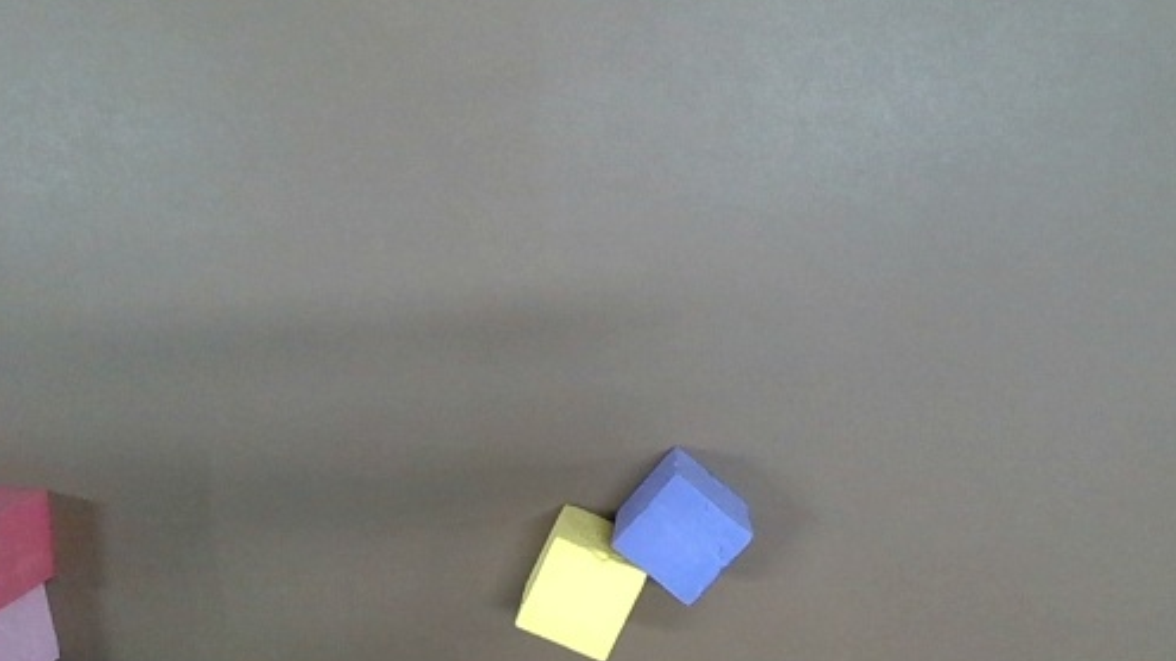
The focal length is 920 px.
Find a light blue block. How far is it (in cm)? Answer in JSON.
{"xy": [683, 526], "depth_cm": 52.9}
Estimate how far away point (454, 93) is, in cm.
53.4
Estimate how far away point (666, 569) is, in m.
0.54
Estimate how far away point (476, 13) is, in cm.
52.4
